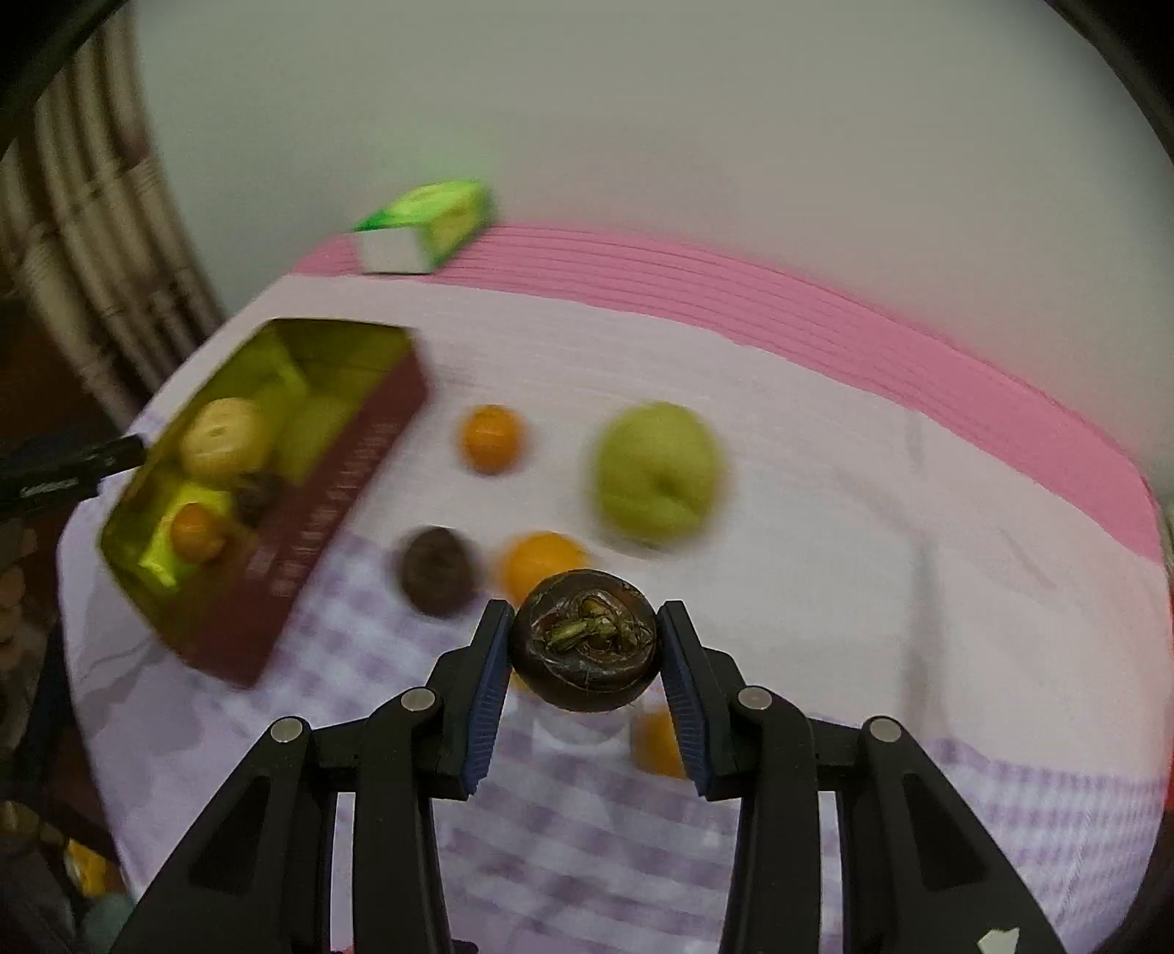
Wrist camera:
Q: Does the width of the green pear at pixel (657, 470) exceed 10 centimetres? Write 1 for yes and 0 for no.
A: 0
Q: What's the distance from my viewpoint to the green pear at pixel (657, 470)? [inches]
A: 7.5 inches.
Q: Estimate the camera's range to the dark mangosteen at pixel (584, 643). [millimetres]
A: 104 millimetres.
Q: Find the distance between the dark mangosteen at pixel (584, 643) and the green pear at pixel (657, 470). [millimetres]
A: 103 millimetres.
